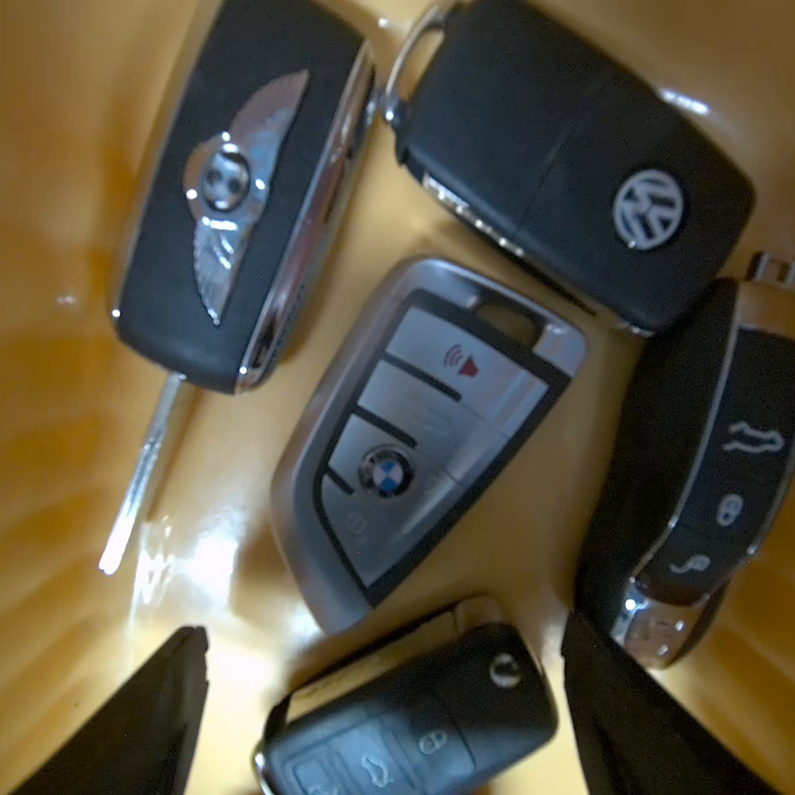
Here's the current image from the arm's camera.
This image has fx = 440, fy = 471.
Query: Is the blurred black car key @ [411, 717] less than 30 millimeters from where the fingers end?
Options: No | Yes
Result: Yes
